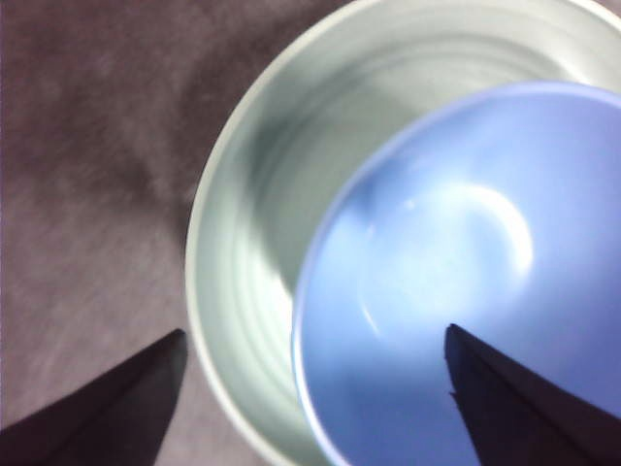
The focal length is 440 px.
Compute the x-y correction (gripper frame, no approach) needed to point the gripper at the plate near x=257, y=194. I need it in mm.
The gripper should go 23 millimetres to the left and 29 millimetres up.
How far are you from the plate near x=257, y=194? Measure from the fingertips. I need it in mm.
Around 60 millimetres, I'd say.
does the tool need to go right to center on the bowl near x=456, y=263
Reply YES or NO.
YES
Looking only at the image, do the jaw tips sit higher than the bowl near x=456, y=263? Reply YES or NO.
NO.
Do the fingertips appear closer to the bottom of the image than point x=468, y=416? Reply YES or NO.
NO.
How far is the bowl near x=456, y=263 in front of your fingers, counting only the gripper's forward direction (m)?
0.060 metres along the approach axis.
